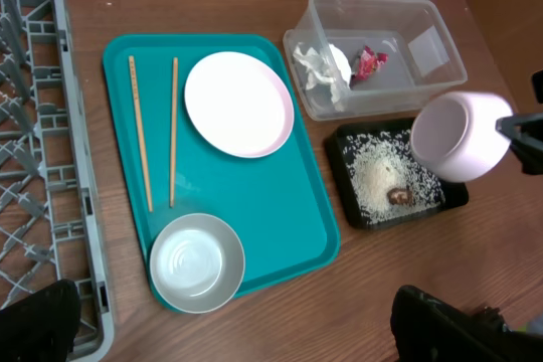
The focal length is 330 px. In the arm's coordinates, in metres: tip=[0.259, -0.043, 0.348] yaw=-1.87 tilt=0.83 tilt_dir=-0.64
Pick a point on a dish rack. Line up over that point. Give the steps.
Dish rack: at (9, 232)
Spot straight below the gripper: (136, 288)
Gap right in the image ~ -0.150 m
Gap up in the image ~ 0.059 m
Image right, in the arm's axes = (cos(yaw), sin(yaw)) = (cos(-1.87), sin(-1.87)) = (-0.295, -0.956)
Image up, in the arm's axes = (-sin(yaw), cos(yaw)) = (0.956, -0.295)
Move = gap right * image right + gap up * image up = -0.150 * (-0.295, -0.956) + 0.059 * (0.956, -0.295) = (0.101, 0.126) m
New position = tip + move = (0.259, -0.043) + (0.101, 0.126) = (0.360, 0.083) m
Distance to move = sqrt(0.101**2 + 0.126**2) = 0.161 m
Already lined up (within 0.02 m)? 0.161 >= 0.02, so no
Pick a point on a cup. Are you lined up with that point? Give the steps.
Cup: at (459, 145)
Spot straight below the gripper: (136, 288)
Gap right in the image ~ 0.332 m
Gap up in the image ~ 0.165 m
Image right, in the arm's axes = (cos(yaw), sin(yaw)) = (cos(-1.87), sin(-1.87)) = (-0.295, -0.956)
Image up, in the arm's axes = (-sin(yaw), cos(yaw)) = (0.956, -0.295)
Move = gap right * image right + gap up * image up = 0.332 * (-0.295, -0.956) + 0.165 * (0.956, -0.295) = (0.060, -0.366) m
New position = tip + move = (0.259, -0.043) + (0.060, -0.366) = (0.319, -0.409) m
Distance to move = sqrt(0.060**2 + (-0.366)**2) = 0.371 m
Lined up (within 0.02 m)? 0.371 >= 0.02, so no
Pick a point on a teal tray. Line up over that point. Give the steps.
Teal tray: at (263, 194)
Spot straight below the gripper: (136, 288)
Gap right in the image ~ 0.177 m
Gap up in the image ~ 0.142 m
Image right, in the arm's axes = (cos(yaw), sin(yaw)) = (cos(-1.87), sin(-1.87)) = (-0.295, -0.956)
Image up, in the arm's axes = (-sin(yaw), cos(yaw)) = (0.956, -0.295)
Move = gap right * image right + gap up * image up = 0.177 * (-0.295, -0.956) + 0.142 * (0.956, -0.295) = (0.084, -0.211) m
New position = tip + move = (0.259, -0.043) + (0.084, -0.211) = (0.343, -0.254) m
Distance to move = sqrt(0.084**2 + (-0.211)**2) = 0.227 m
Already lined up (within 0.02 m)? 0.227 >= 0.02, so no
